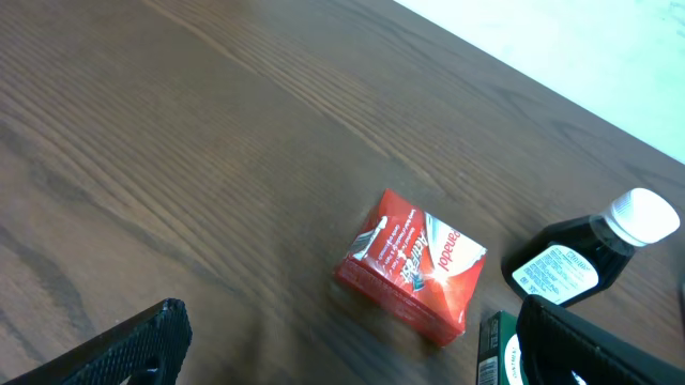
| side shift to align with the bottle @ column 583, row 257 | 15.5cm right |
| gripper advance to level with the bottle @ column 583, row 257 | 11.1cm |
| fingertips to the red box @ column 412, row 266 along approach axis | 10.5cm |
| left/right shift for the red box @ column 412, row 266 | 4.3cm right |
